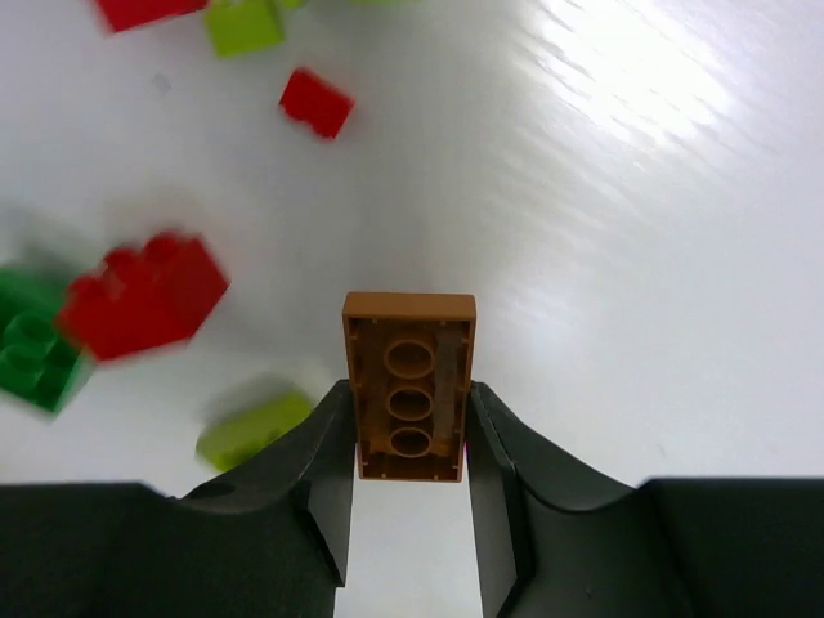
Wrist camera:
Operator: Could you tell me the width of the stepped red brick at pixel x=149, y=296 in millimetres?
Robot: 31 millimetres
